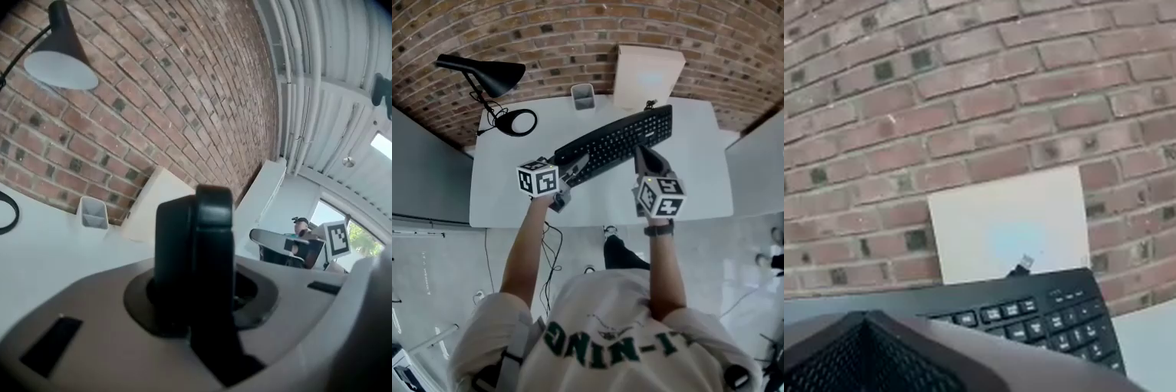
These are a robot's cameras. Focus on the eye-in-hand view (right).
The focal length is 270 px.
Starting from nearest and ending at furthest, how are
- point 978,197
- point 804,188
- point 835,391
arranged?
point 835,391, point 978,197, point 804,188

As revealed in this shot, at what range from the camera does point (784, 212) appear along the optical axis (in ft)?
1.631

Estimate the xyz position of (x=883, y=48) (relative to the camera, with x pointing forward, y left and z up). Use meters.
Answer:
(0.477, 0.177, 0.304)

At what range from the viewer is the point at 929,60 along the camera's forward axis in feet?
1.608

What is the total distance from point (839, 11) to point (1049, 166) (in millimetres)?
550

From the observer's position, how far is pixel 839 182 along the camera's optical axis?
50.3cm

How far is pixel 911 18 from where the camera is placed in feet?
1.561

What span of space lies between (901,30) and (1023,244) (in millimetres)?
465

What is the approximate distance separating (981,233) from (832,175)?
0.326m

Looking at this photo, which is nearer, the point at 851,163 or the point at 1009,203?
the point at 1009,203

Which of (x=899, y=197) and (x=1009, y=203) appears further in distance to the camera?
(x=899, y=197)

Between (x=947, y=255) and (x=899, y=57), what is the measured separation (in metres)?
0.392

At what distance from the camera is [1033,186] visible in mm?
436

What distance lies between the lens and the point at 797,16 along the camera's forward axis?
44.1 cm

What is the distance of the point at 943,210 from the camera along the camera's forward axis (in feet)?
1.431

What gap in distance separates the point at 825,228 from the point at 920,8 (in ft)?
1.708

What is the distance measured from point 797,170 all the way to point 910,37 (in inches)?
14.97

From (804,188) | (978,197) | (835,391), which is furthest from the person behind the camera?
(804,188)

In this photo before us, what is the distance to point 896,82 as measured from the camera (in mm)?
490

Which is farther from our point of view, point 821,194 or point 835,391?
point 821,194

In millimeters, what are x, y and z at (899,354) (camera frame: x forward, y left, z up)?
(82, 23, -54)

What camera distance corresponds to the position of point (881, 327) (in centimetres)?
9.1

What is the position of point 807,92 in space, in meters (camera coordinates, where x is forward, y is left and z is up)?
(0.469, 0.358, 0.230)
